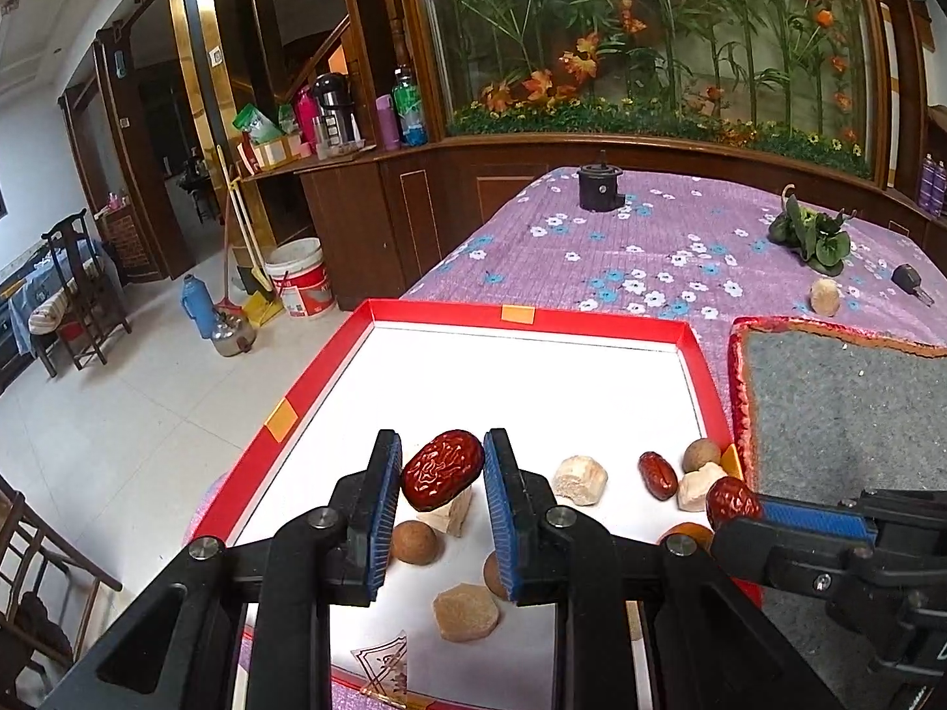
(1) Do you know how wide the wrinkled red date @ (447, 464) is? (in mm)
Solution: 17 mm.
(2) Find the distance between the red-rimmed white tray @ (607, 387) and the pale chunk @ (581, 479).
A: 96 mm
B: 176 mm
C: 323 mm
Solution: A: 96 mm
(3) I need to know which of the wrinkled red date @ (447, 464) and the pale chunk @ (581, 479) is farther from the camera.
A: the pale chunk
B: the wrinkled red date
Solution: A: the pale chunk
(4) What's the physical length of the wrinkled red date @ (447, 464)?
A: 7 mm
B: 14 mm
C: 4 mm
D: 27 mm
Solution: D: 27 mm
